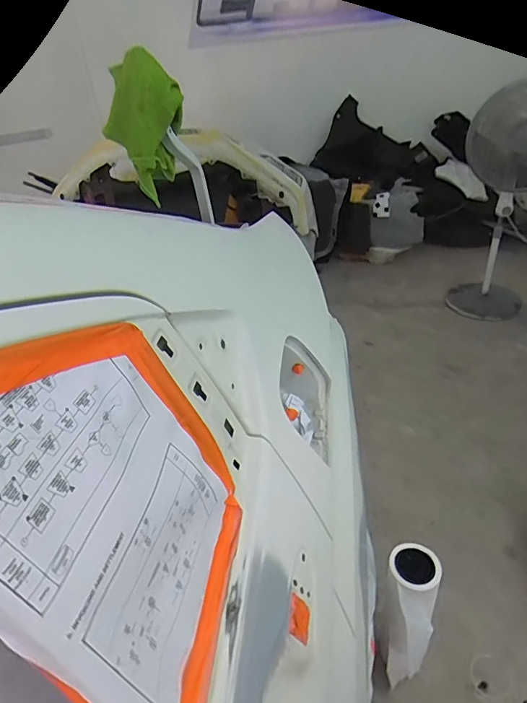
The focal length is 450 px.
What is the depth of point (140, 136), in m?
0.71
